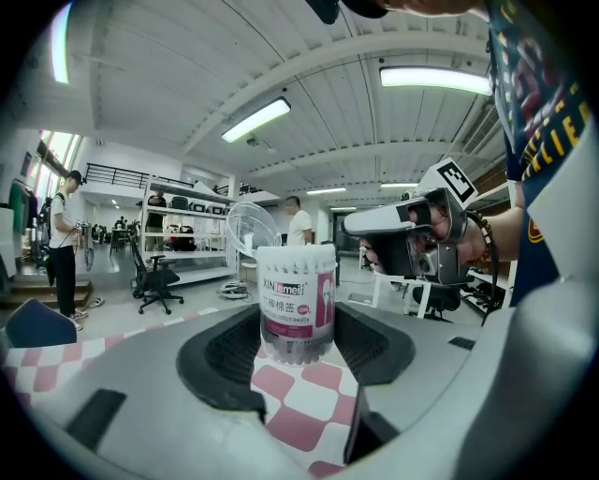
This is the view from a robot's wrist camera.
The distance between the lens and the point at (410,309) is 165.6 centimeters.
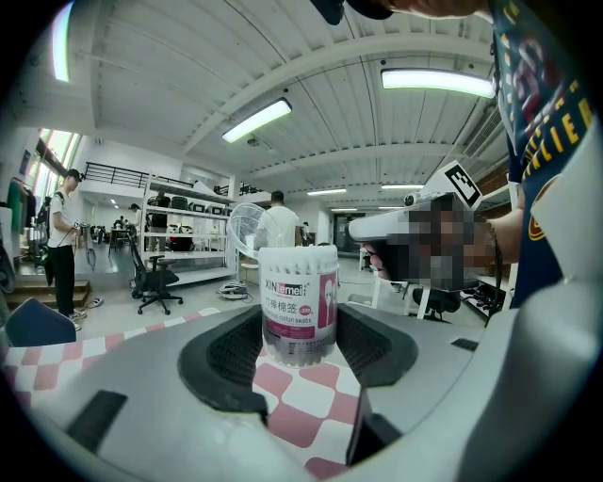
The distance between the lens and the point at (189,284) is 235.7 centimeters.
